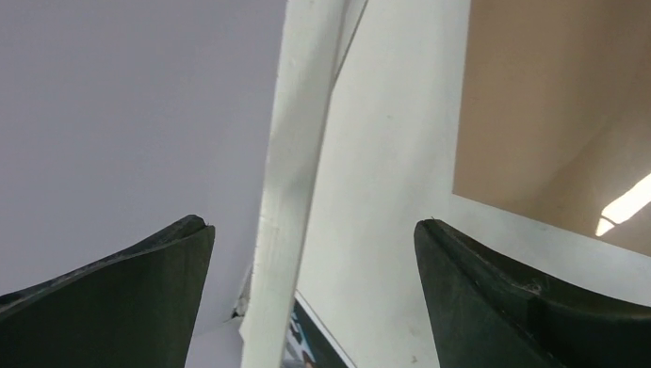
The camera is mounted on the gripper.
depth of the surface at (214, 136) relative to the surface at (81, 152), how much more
8.6 cm

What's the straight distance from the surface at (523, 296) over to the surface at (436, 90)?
33.0 cm

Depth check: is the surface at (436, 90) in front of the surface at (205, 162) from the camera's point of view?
yes

